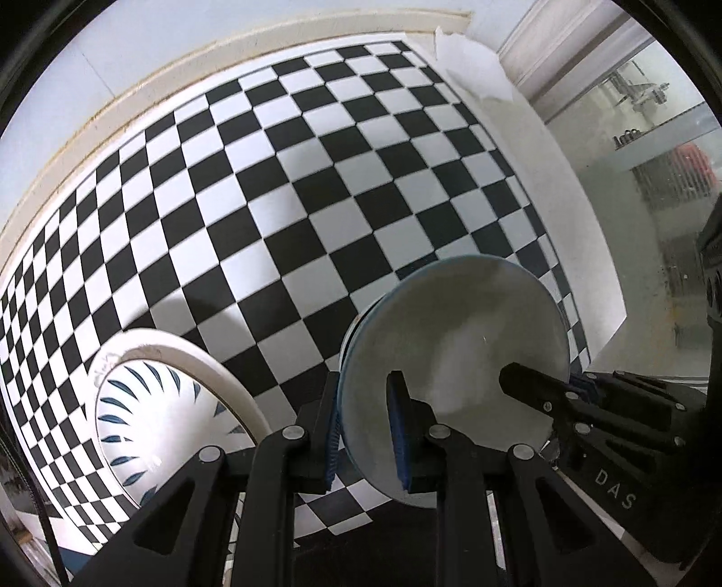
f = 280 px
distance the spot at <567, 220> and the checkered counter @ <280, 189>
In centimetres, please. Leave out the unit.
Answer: 33.7
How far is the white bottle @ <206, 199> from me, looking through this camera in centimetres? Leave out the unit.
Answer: Can't see any white bottle
